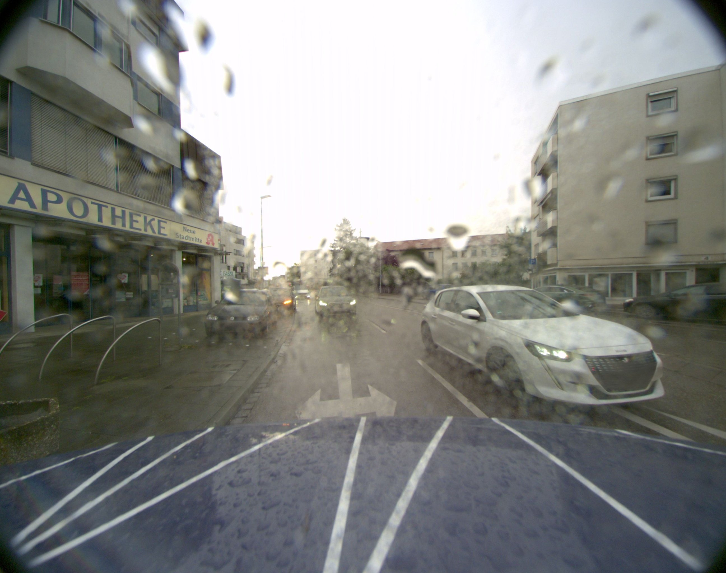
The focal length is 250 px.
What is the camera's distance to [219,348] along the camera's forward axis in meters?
6.82

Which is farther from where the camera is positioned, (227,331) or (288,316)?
(288,316)

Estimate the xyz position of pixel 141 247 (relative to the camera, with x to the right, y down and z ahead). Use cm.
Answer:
(-917, -171, 1046)

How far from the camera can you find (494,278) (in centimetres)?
3440

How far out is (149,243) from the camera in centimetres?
1072

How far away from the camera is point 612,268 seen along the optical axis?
17281 mm

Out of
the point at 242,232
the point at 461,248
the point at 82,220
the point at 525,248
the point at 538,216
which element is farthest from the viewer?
the point at 242,232

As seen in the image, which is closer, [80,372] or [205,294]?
[80,372]

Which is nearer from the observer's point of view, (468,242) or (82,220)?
(82,220)

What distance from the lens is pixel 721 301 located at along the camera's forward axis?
29.0 feet

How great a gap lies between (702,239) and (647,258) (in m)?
2.65

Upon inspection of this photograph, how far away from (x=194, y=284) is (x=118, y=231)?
13.9 feet

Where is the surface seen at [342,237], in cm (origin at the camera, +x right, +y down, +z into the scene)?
(-497, -1146, 5646)

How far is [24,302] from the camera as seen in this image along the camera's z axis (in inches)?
284

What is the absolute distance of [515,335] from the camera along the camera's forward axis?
11.1 feet

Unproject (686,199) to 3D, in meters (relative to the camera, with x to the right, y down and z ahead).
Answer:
(20.01, -5.61, 15.84)

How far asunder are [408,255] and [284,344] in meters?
52.4

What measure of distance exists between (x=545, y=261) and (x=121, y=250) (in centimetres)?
2694

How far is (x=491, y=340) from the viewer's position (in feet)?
11.5

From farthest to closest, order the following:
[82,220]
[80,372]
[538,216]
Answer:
[538,216]
[82,220]
[80,372]

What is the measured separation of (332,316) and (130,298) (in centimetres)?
856

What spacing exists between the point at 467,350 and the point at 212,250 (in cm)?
1470

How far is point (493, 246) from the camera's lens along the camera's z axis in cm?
5151
